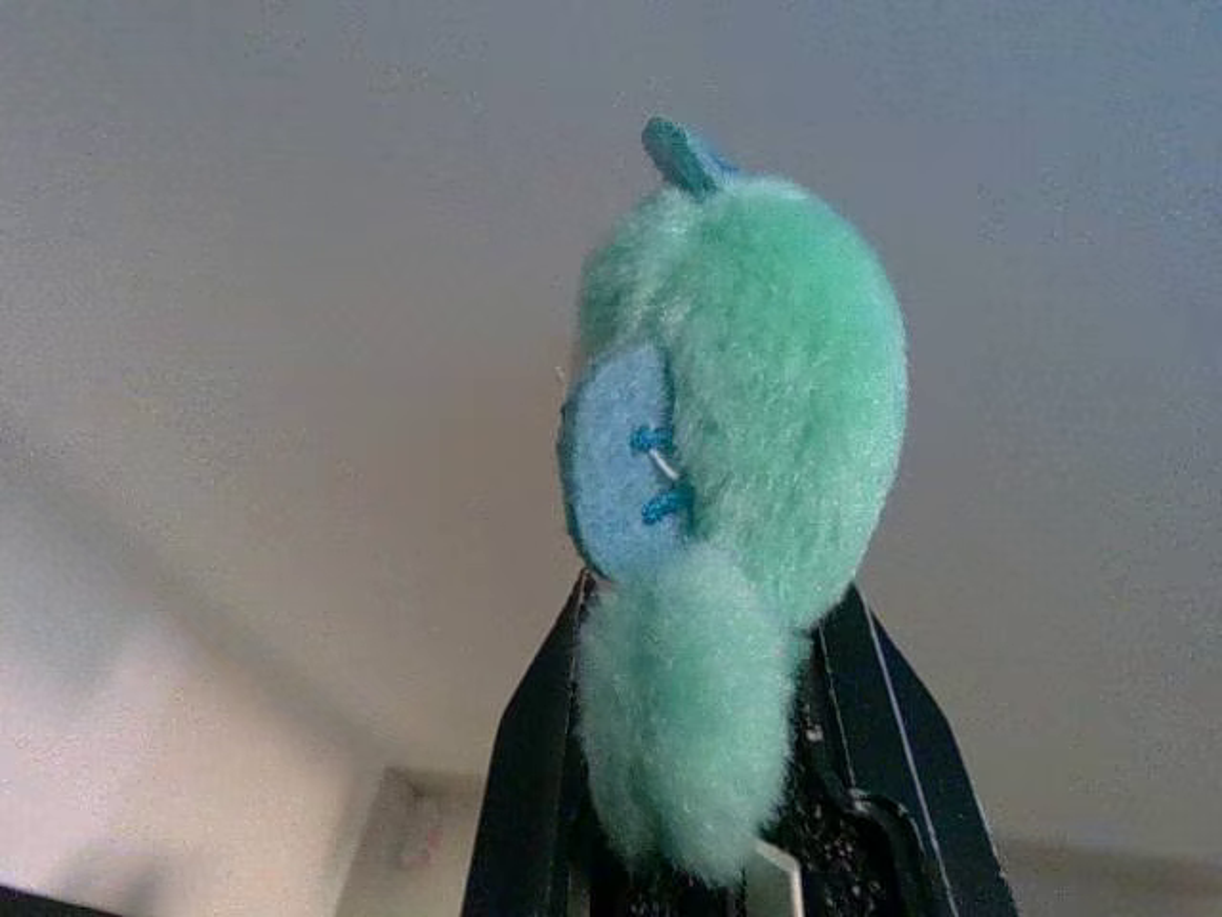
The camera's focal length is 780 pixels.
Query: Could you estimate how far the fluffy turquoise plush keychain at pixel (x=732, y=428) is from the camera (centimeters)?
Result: 6.9 centimeters
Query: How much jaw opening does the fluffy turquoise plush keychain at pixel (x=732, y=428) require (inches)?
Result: 1.1 inches
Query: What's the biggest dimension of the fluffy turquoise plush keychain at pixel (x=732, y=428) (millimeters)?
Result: 66 millimeters
